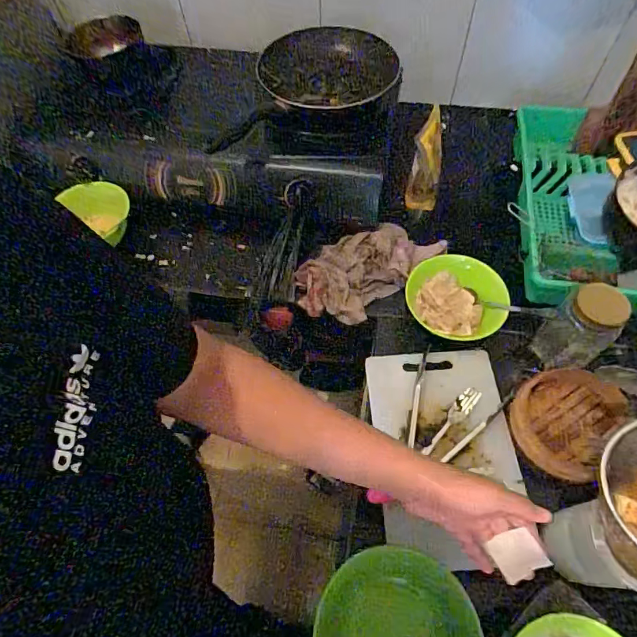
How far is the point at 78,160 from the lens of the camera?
798mm

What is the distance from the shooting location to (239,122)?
720mm

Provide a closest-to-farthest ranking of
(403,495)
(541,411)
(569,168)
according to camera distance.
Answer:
(403,495)
(541,411)
(569,168)

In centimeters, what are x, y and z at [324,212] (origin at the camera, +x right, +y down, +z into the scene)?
(1.1, -19.9, 81.0)

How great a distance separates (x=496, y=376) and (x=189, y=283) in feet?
1.761

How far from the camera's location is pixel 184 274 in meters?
0.769

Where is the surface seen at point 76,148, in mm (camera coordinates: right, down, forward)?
(-438, -309, 782)

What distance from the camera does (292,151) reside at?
75.0 centimetres

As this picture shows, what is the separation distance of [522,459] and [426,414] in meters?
0.138

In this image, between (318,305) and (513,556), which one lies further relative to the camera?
(318,305)

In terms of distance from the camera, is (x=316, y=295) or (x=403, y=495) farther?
(x=316, y=295)

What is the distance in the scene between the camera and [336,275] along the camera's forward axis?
727 mm

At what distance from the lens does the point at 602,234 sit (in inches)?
27.70

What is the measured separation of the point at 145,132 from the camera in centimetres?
74.7

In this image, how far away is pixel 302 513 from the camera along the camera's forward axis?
19.26 inches

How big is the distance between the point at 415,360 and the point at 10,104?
2.558 feet

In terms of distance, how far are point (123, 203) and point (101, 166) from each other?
0.079 m

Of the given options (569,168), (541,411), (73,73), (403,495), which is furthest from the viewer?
(569,168)

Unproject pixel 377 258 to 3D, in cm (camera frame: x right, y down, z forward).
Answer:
(10.3, -10.5, 75.3)

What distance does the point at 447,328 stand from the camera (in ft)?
2.179

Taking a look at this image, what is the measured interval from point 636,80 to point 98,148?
95.4 cm

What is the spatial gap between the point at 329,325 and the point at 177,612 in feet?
1.493
